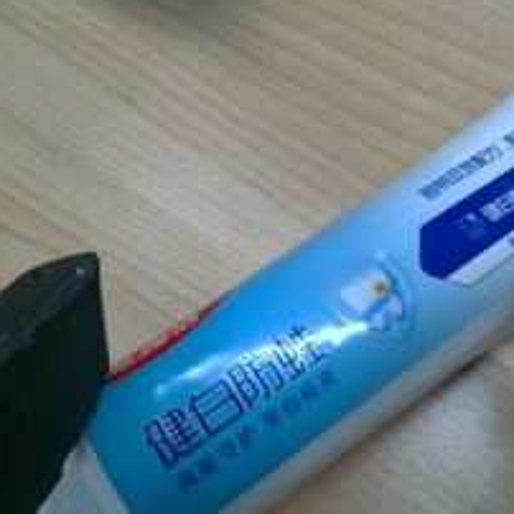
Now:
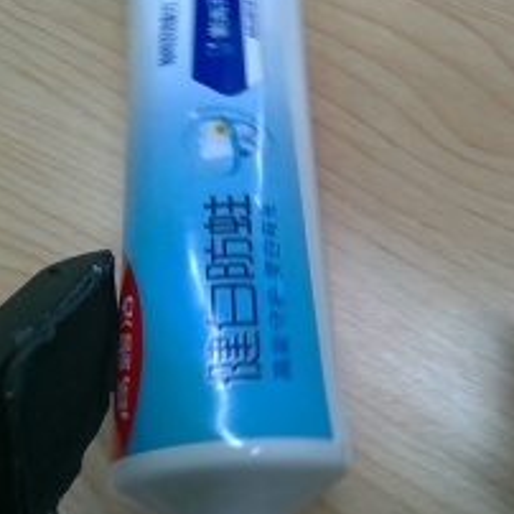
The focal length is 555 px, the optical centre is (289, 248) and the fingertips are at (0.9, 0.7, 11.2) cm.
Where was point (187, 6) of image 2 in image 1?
[492, 173]
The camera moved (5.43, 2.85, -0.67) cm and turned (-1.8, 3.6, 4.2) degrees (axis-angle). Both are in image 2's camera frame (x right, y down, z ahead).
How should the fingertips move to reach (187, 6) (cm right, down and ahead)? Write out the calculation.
In image 1: (492, 173)
Lens distortion: small
With the camera's turn undone = (492, 173) rotated by (1.8, -3.6, -4.2) degrees = (448, 144)
Parallax in x = 448 − 187 = 261 px
Pixels from centre = 448 − 289 = 159 px
Depth = (focal length × move right − pixels from centre × move ahead) / parallax = (555 × 5.43 − 159 × (-0.67)) / 261 = (3013.65 − (-106.53)) / 261 = 3120.18 / 261 = 12.0 cm
Right of the camera = (x − centre x) × depth / focal length = (187 − 289) × 12.0 / 555 = -2.2 cm
Down from the camera = (y − centre y) × depth / focal length = (6 − 248) × 12.0 / 555 = -5.2 cm
Offset = (right, down, depth) − fingertips = (-2.2, -5.2, 12.0) − (0.9, 0.7, 11.2) = (-3.1, -5.9, 0.8) cm
Would the fingertips close on that exact spot? no
